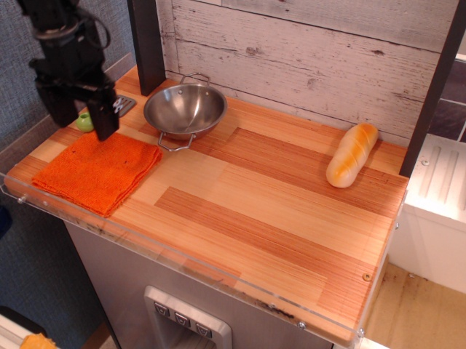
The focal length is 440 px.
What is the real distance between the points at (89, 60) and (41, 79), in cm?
5.9
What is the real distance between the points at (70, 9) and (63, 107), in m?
0.11
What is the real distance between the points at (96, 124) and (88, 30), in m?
0.09
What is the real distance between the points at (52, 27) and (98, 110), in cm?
7.9
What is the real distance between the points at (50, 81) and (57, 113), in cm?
3.3
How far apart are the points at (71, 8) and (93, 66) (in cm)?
6.0
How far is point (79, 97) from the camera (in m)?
0.43
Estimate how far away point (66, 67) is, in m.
0.40
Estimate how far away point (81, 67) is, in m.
0.41
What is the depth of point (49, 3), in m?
0.36
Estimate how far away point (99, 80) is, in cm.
40.2
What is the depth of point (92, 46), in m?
0.41
